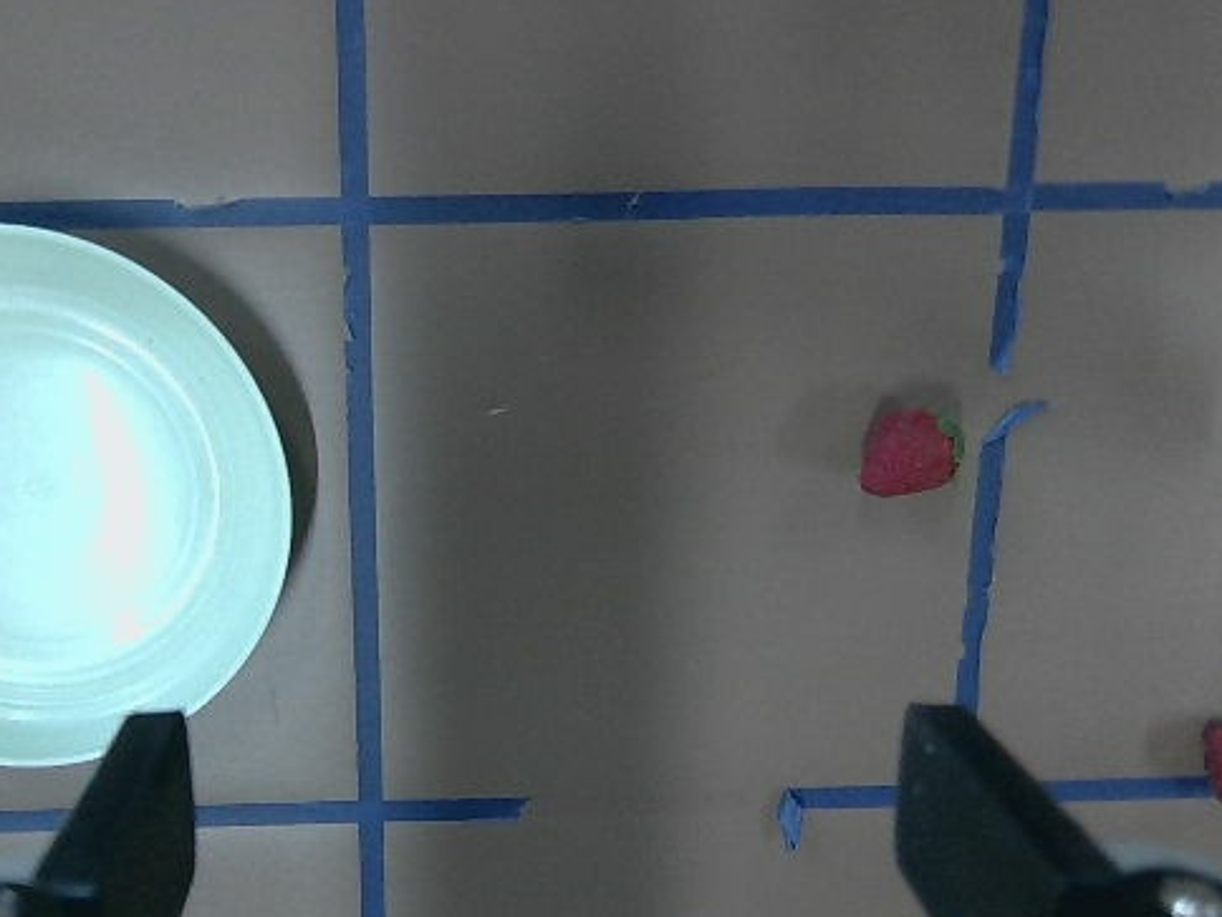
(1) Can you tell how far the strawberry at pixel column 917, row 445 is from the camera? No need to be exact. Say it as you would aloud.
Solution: seventeen inches
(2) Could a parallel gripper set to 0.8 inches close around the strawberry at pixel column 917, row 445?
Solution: nope
